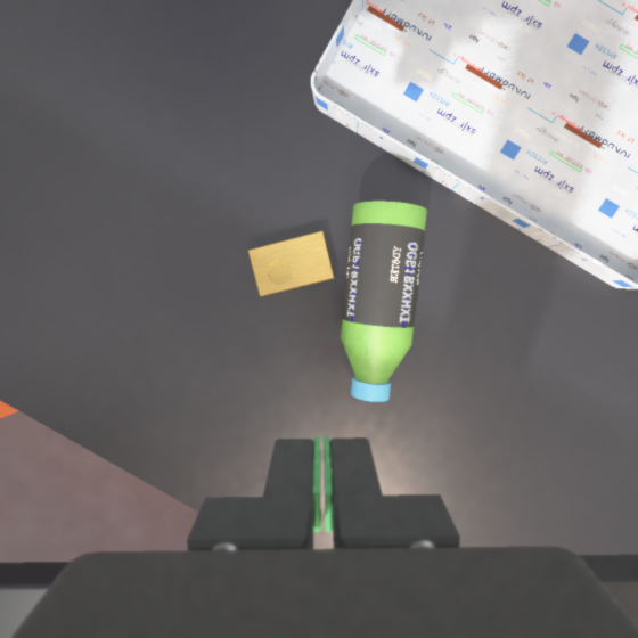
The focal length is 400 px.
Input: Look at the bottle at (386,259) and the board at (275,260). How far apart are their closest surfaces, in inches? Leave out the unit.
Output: 0.5
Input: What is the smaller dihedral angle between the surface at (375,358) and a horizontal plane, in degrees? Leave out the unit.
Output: 27
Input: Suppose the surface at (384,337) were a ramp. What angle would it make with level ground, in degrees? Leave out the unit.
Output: 8
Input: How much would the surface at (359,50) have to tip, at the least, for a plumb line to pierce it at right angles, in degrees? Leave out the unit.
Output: 0
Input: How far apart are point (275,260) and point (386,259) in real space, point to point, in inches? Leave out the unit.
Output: 3.7
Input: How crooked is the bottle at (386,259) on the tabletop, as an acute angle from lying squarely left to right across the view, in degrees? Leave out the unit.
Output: 85
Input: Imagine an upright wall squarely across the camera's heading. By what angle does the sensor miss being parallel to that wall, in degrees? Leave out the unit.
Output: 83
